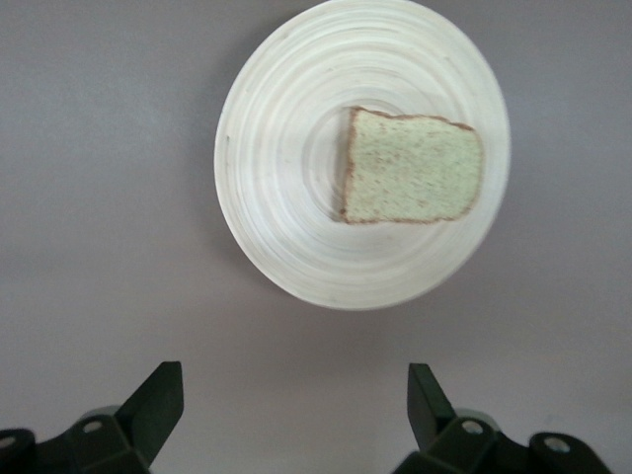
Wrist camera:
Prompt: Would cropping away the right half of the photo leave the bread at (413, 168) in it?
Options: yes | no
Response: no

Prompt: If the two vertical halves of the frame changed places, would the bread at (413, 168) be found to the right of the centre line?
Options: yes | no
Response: no

